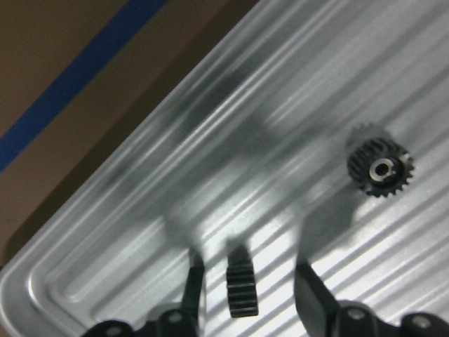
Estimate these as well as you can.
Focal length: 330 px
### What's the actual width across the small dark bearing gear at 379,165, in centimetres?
2.2 cm

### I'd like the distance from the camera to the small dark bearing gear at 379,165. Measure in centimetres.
12.7 cm

